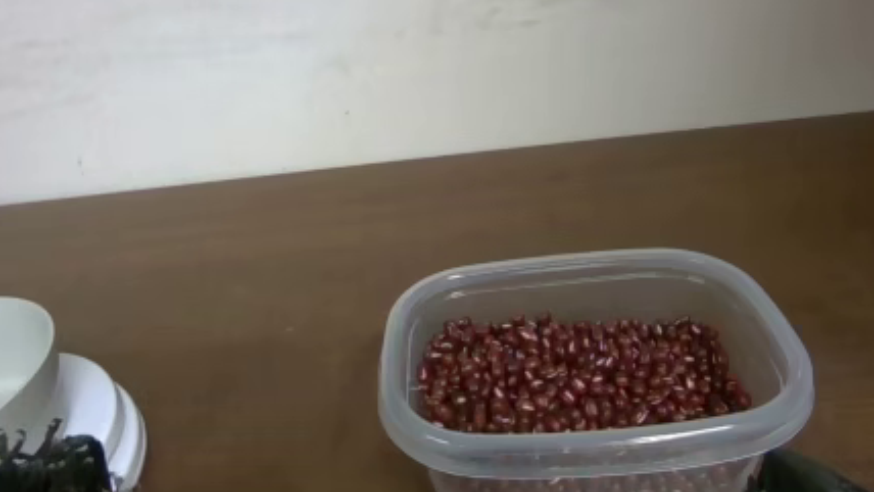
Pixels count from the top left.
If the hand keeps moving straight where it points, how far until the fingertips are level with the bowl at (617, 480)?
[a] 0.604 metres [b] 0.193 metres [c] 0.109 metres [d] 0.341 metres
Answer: [c]
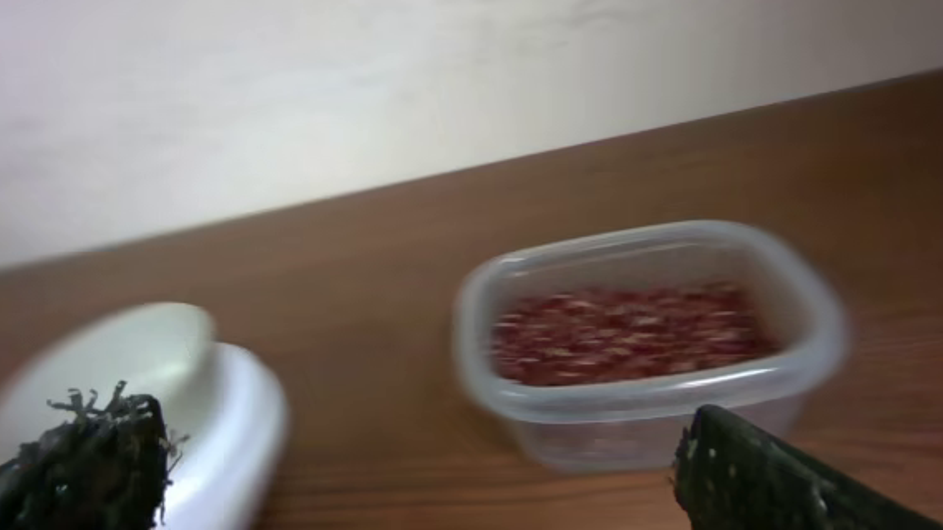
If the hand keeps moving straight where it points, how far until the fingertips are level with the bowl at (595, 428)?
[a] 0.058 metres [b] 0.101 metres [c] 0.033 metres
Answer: [b]
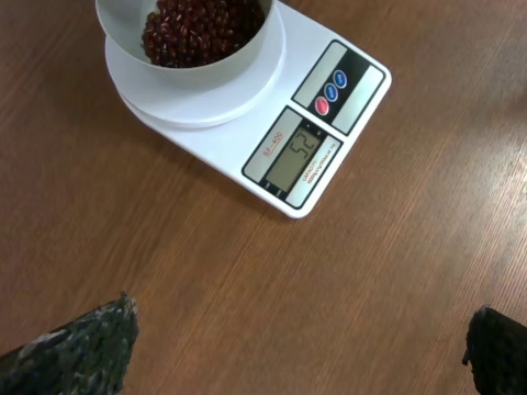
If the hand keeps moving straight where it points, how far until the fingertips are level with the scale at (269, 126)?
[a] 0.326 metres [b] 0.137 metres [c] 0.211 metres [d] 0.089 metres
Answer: [c]
